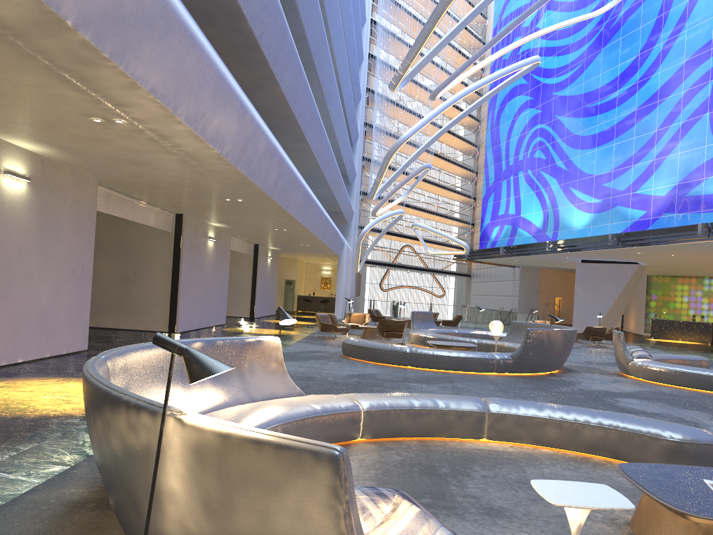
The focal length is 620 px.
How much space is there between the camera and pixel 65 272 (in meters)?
11.3

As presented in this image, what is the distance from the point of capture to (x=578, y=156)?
3238cm

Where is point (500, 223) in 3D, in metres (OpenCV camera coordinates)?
(9.40, -4.21, 40.17)

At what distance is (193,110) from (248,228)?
13.4 metres

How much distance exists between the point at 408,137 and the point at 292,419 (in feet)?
70.1

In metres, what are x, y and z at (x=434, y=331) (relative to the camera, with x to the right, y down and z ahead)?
(2.57, 1.42, 20.21)

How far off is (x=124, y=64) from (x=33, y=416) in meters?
3.68

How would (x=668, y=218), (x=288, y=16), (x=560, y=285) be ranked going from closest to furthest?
1. (x=288, y=16)
2. (x=668, y=218)
3. (x=560, y=285)

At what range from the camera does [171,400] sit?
489cm

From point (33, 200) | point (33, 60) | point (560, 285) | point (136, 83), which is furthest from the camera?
point (560, 285)

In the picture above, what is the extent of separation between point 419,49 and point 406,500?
1824cm

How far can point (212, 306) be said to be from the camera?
69.4 feet

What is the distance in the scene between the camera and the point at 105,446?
2861mm

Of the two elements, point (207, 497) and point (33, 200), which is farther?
point (33, 200)

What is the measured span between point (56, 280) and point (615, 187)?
1019 inches

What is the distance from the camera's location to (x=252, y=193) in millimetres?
13100

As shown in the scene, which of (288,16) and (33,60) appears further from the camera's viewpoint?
(288,16)

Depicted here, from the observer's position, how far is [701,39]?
2472 cm

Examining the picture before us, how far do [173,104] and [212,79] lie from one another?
2.77ft

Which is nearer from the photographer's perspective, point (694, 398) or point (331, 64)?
point (694, 398)

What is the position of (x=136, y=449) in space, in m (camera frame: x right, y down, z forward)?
(-0.92, 0.67, 2.57)

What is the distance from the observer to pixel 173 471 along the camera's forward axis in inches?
93.8

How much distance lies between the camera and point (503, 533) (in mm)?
3966
